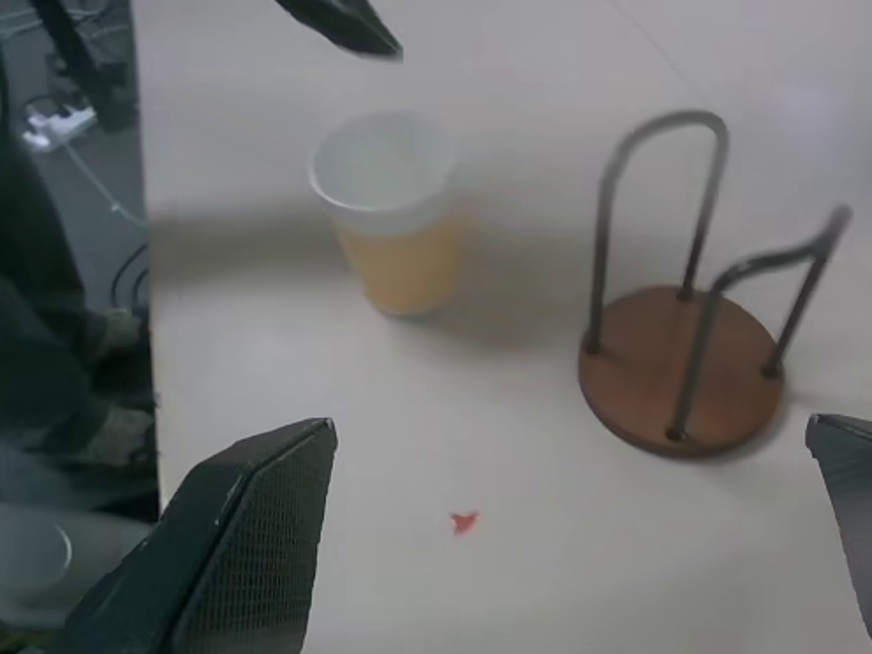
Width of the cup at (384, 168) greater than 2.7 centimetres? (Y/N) Y
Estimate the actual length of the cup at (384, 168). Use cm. I make the cup at (384, 168) about 10.3 centimetres.
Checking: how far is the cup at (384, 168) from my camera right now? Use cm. Its depth is about 35.8 centimetres.
